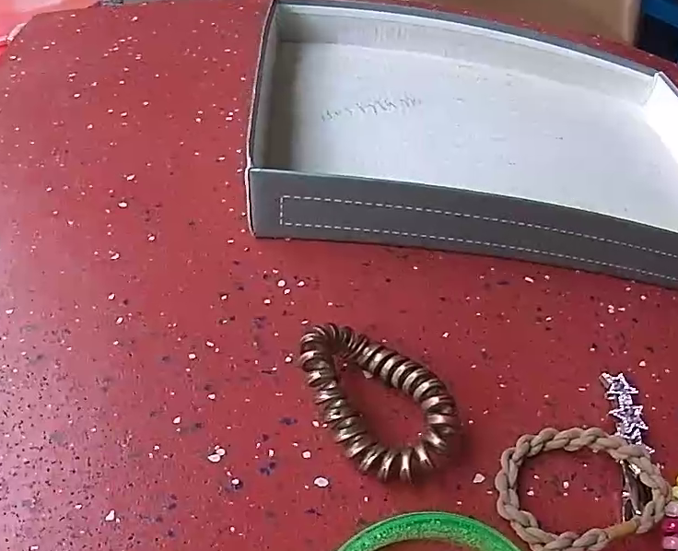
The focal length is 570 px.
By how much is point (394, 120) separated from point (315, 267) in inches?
4.84

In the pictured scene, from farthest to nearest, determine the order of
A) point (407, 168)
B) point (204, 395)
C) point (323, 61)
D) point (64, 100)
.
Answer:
point (323, 61) → point (64, 100) → point (407, 168) → point (204, 395)

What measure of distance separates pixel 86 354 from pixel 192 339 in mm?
40

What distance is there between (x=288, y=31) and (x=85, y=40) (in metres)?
0.158

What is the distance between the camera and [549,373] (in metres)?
0.208

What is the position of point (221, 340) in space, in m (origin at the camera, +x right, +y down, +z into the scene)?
(-0.042, 0.023, 0.201)

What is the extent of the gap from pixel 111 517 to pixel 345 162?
193 millimetres

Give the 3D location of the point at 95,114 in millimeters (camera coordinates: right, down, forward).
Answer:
(-136, -102, 305)

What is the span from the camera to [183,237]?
0.236 meters

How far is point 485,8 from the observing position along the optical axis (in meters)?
0.868

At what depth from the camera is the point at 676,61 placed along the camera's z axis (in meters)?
1.600

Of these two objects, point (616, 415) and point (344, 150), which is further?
point (344, 150)

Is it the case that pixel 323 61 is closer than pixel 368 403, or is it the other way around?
pixel 368 403

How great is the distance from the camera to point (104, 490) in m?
0.156

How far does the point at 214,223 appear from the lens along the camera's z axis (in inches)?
9.58

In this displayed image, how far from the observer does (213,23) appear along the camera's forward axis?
0.411m

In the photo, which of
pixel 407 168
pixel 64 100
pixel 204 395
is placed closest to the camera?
pixel 204 395

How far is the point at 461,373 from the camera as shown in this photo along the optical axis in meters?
0.202

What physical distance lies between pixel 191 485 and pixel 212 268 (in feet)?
0.303

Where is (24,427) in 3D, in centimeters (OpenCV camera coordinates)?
(-10.7, 4.8, 16.7)

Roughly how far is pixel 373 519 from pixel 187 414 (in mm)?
70

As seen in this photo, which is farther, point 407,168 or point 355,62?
point 355,62

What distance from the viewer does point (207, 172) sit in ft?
0.880
